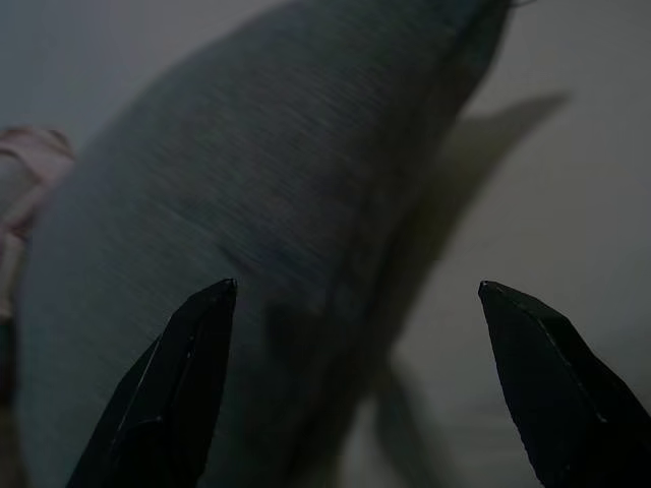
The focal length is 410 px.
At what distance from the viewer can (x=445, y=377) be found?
177mm

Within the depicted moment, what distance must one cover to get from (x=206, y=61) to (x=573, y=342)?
5.76 inches

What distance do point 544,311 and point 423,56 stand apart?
10.3 centimetres

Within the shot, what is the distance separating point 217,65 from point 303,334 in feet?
0.328

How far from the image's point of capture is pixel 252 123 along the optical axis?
0.134 metres

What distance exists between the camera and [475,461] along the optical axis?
0.564 ft

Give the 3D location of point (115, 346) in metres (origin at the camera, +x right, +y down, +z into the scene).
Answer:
(-0.068, 0.033, 0.135)

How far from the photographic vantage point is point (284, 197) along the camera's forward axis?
5.11 inches

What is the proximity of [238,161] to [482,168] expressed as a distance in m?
0.150

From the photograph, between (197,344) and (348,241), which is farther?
(348,241)

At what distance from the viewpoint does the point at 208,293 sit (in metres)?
0.098

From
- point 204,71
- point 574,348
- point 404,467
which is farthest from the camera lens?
point 404,467

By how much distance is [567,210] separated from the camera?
18.5cm

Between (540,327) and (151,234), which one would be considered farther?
(151,234)

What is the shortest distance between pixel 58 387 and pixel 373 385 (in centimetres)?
12.7

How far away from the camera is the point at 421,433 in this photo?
177 millimetres

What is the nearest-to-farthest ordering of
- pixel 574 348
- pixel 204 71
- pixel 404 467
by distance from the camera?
pixel 574 348
pixel 204 71
pixel 404 467

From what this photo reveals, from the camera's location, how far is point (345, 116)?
0.447 feet

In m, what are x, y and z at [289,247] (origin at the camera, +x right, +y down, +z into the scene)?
(-0.011, 0.001, 0.130)

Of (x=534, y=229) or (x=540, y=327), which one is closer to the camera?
(x=540, y=327)

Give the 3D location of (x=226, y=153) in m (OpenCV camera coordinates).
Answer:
(-0.032, -0.030, 0.134)

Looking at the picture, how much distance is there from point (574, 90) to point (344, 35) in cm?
15.0

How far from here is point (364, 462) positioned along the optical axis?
7.28 inches
